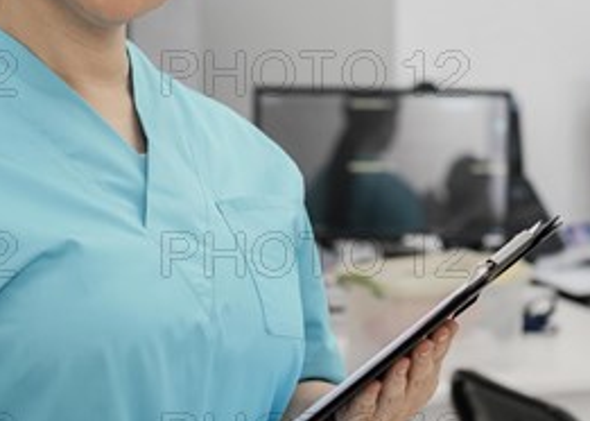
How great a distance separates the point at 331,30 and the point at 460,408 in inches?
69.6

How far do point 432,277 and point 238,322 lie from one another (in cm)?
149

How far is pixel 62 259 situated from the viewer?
1.22m

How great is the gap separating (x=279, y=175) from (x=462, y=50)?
2.61m

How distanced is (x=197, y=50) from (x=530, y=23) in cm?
86

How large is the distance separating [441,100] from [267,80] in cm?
95

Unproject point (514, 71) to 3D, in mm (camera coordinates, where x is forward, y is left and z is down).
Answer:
(4055, -549, -348)

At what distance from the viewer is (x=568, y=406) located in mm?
2805

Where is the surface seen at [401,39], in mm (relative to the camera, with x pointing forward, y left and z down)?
(3951, -258, -415)

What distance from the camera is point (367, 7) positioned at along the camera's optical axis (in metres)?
4.06

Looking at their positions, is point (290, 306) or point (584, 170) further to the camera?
point (584, 170)

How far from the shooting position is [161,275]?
1.26m

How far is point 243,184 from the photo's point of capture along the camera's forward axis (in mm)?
1406

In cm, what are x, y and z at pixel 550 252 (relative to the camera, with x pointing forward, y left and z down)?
(386, -61, 10)

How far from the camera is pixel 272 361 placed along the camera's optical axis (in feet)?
4.42

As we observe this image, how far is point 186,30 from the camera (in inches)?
162

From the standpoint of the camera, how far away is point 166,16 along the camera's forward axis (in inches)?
160

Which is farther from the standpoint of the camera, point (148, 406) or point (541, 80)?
point (541, 80)

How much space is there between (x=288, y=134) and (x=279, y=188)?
2.16 m

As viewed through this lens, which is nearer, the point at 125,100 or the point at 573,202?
the point at 125,100

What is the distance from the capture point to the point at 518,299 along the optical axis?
9.55 feet
